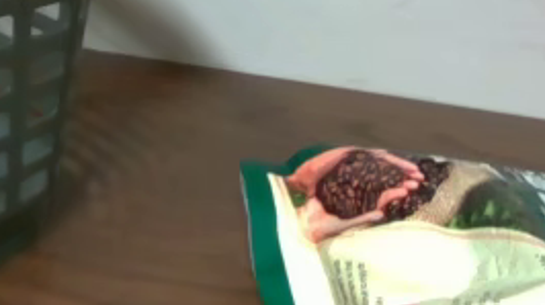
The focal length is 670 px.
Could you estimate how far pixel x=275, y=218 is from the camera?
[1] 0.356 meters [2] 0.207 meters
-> [1] 0.356 meters
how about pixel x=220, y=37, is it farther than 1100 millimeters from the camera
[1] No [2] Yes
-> [1] No
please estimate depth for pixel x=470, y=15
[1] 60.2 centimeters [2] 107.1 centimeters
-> [1] 60.2 centimeters
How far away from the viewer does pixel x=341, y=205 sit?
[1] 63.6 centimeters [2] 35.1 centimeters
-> [2] 35.1 centimeters
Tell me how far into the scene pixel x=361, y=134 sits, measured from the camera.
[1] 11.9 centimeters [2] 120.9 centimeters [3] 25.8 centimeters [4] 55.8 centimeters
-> [4] 55.8 centimeters
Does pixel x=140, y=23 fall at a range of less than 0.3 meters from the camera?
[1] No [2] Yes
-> [1] No
